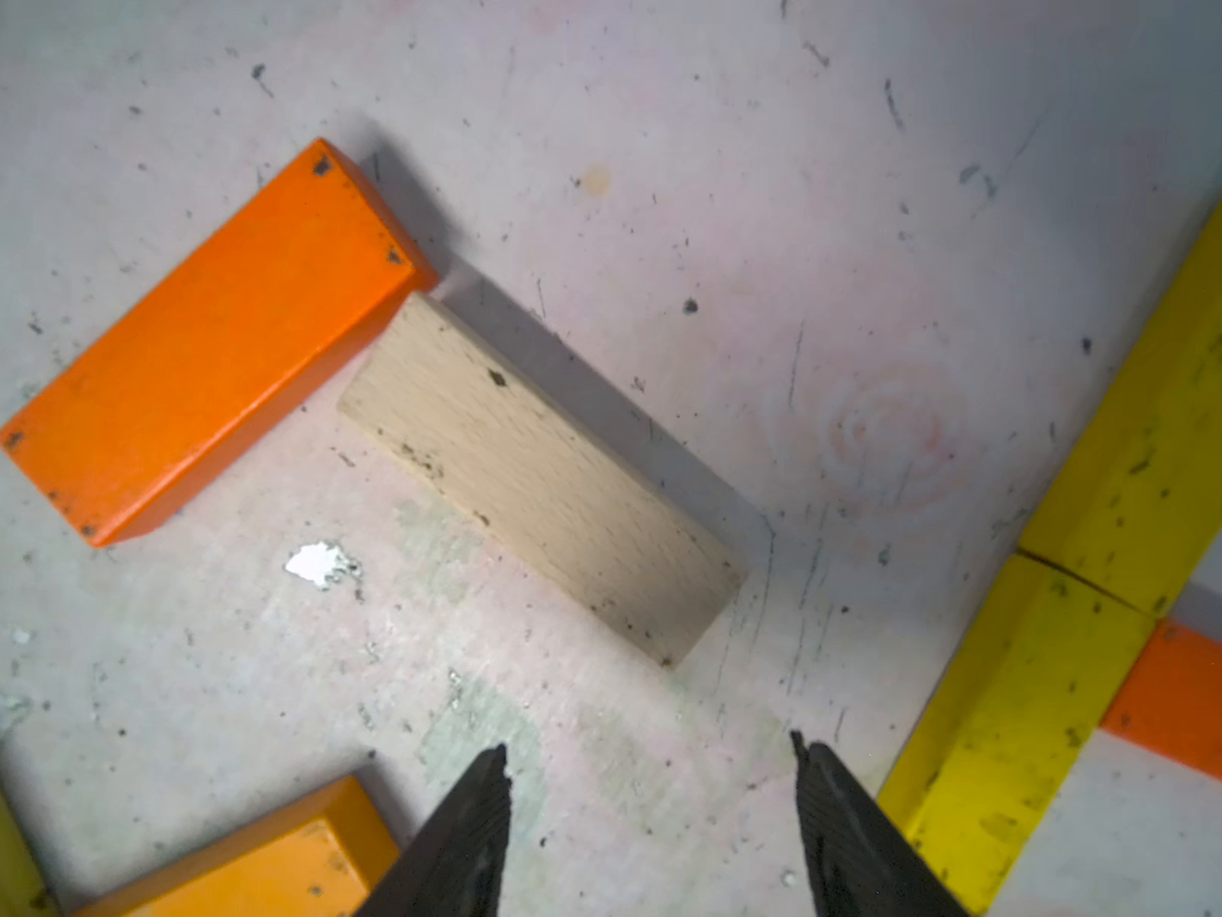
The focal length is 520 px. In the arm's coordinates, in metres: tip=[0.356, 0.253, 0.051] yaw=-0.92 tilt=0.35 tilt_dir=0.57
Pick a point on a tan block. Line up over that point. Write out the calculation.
Tan block: pixel (543, 476)
Going straight down, the gripper lands at: (637, 673)
Gap right in the picture ≈ -0.021 m
Gap up in the picture ≈ 0.047 m
Picture right, in the arm's axes = (cos(yaw), sin(yaw)) = (cos(-0.92), sin(-0.92)) = (0.606, -0.796)
Picture up, in the arm's axes = (-sin(yaw), cos(yaw)) = (0.796, 0.606)
Move = gap right × picture right + gap up × picture up = -0.021 × (0.606, -0.796) + 0.047 × (0.796, 0.606) = (0.025, 0.045) m
Target = tip + move = (0.356, 0.253) + (0.025, 0.045) = (0.381, 0.298) m
Distance to move = √(0.025² + 0.045²) = 0.051 m
Already lined up (within 0.02 m)? 0.051 ≥ 0.02, so no
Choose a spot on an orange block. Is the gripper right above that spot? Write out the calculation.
Orange block: pixel (208, 341)
Going straight down, the gripper lands at: (637, 673)
Gap right in the picture ≈ -0.088 m
Gap up in the picture ≈ 0.073 m
Picture right, in the arm's axes = (cos(yaw), sin(yaw)) = (cos(-0.92), sin(-0.92)) = (0.606, -0.796)
Picture up, in the arm's axes = (-sin(yaw), cos(yaw)) = (0.796, 0.606)
Move = gap right × picture right + gap up × picture up = -0.088 × (0.606, -0.796) + 0.073 × (0.796, 0.606) = (0.005, 0.114) m
Target = tip + move = (0.356, 0.253) + (0.005, 0.114) = (0.361, 0.367) m
Distance to move = √(0.005² + 0.114²) = 0.114 m
Lined up (within 0.02 m)? 0.114 ≥ 0.02, so no
